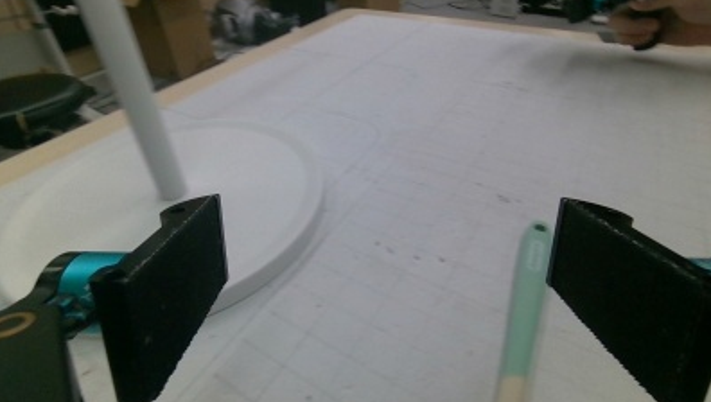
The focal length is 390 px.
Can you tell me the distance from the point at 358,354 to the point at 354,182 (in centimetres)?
13.6

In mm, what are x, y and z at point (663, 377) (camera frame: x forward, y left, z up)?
(67, -52, -30)

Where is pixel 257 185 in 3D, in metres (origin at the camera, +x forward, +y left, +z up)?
(0.271, 0.068, 0.011)

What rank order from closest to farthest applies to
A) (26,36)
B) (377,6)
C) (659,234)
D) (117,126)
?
(659,234), (117,126), (26,36), (377,6)

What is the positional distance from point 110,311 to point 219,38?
273.1 centimetres

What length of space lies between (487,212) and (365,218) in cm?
8.0

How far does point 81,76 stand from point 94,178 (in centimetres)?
248.0

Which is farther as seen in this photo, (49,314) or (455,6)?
(455,6)

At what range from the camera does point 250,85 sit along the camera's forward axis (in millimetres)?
437

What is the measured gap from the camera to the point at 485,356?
18.0 cm

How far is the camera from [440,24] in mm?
600

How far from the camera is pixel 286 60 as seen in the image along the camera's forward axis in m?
0.50

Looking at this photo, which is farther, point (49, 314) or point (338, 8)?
point (338, 8)

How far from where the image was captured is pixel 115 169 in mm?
292

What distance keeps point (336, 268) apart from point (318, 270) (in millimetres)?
10

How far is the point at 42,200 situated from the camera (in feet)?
0.87

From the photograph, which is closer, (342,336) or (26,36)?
(342,336)

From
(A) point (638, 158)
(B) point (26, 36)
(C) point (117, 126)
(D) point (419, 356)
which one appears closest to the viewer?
(D) point (419, 356)

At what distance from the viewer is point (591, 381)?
170 millimetres

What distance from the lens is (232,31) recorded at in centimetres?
239.2

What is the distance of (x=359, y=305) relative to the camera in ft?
0.67

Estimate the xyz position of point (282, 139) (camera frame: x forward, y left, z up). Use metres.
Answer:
(0.319, 0.060, 0.051)

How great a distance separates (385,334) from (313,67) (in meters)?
0.37
